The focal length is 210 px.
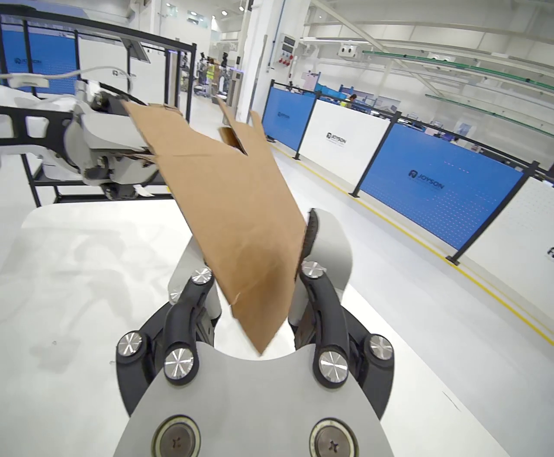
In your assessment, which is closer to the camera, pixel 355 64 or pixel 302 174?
pixel 302 174

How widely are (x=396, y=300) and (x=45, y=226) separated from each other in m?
1.766

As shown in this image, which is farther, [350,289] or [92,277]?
[350,289]

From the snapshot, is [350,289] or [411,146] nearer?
[350,289]

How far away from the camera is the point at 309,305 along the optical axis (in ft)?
0.258

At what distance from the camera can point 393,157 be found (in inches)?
95.88

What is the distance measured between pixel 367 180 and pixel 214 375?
3140 millimetres

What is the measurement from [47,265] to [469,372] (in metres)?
1.889

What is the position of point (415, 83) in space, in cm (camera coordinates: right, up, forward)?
(295.2, 272.6, 350.3)

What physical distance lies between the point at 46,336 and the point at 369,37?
5.735 meters

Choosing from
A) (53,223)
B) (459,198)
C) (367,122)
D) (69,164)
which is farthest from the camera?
(367,122)

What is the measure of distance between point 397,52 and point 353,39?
0.918 meters

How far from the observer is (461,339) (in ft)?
4.045

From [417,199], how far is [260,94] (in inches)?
129.54

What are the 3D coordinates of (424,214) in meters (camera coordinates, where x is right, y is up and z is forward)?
(1.904, 0.165, 2.241)

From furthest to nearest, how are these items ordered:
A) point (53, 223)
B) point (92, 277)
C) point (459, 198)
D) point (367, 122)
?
point (367, 122), point (459, 198), point (53, 223), point (92, 277)

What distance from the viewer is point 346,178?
303.7 cm

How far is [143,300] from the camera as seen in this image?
318 mm

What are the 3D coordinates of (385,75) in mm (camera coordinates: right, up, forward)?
(2489, 3003, 3714)

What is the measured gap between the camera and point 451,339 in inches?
47.70

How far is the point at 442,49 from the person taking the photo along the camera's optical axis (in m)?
3.150

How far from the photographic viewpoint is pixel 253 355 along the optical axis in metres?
0.291

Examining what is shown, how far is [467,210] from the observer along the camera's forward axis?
1915mm
